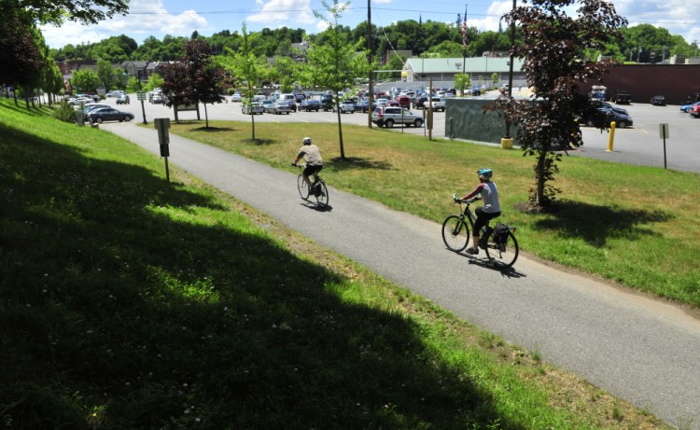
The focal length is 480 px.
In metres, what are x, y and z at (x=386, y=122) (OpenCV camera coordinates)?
(3.21, -8.04, 42.00)

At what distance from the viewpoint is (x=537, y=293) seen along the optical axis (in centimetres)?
806

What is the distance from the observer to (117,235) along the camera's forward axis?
696 cm

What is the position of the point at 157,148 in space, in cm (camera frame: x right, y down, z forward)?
(-962, -331, 2409)

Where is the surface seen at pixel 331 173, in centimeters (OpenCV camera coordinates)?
(-71, -159, 1873)

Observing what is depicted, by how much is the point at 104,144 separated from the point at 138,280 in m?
16.5

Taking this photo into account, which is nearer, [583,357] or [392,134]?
[583,357]

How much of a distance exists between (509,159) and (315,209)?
1240 cm

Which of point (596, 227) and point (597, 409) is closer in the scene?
point (597, 409)

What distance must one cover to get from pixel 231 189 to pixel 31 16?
9176 mm

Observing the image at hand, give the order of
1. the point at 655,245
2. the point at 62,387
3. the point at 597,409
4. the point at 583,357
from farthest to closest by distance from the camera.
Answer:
the point at 655,245 > the point at 583,357 > the point at 597,409 > the point at 62,387

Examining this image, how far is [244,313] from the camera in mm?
5402

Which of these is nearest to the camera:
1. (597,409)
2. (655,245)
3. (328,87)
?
(597,409)

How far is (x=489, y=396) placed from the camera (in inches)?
187

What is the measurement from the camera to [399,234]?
11266mm

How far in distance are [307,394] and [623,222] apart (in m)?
10.3

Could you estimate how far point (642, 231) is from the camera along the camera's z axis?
10922mm

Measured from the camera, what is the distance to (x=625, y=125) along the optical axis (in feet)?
123

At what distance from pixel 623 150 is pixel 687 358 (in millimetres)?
22969

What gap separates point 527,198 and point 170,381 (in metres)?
12.7

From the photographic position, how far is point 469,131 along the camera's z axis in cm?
3117

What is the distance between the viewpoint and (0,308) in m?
4.24

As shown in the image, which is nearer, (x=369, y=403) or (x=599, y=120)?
(x=369, y=403)
